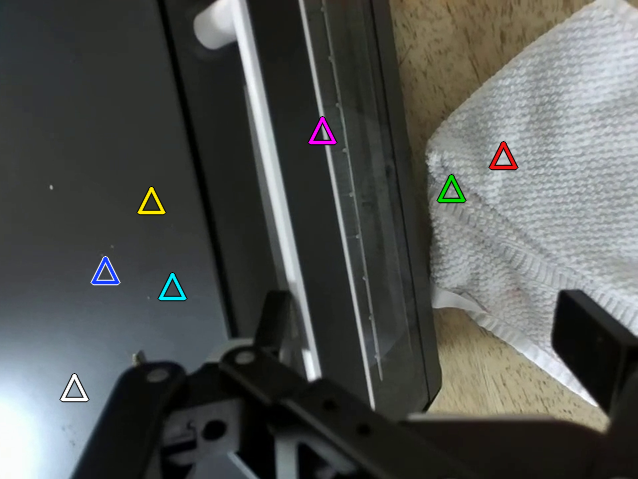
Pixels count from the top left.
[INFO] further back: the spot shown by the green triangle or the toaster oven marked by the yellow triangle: The spot shown by the green triangle
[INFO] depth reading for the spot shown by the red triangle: 28.5 centimetres
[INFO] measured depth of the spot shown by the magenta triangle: 14.4 centimetres
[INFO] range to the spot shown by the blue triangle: 18.0 centimetres
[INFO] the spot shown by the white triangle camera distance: 21.1 centimetres
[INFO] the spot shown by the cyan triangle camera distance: 16.6 centimetres
